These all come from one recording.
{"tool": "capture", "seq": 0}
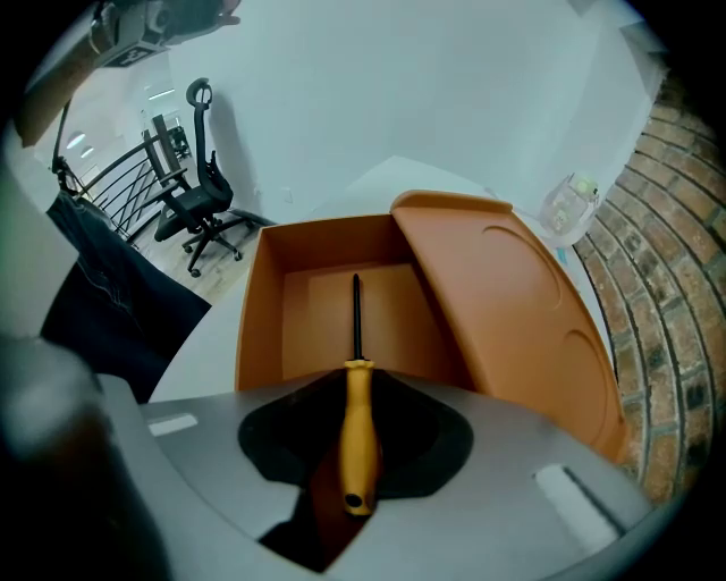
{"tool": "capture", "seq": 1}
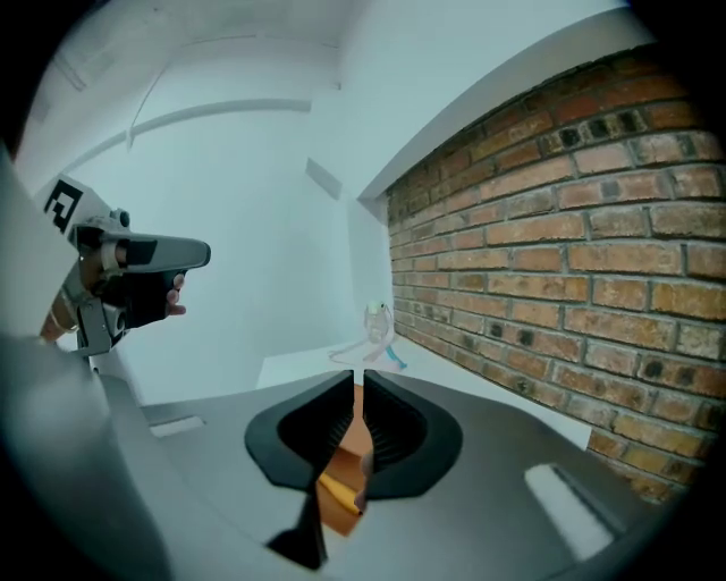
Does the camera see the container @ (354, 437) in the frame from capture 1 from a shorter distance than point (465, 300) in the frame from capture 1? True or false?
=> true
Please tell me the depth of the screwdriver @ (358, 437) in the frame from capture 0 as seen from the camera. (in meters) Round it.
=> 0.09 meters
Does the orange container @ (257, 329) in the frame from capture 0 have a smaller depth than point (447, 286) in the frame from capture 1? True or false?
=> true
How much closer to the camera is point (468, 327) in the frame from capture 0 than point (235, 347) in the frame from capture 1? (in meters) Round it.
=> 0.64 meters
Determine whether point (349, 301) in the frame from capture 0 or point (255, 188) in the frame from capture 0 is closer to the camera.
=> point (349, 301) in the frame from capture 0
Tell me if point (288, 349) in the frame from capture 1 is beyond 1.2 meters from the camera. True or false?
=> false
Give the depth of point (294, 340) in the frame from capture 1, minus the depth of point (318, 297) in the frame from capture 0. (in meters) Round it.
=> 0.68 meters
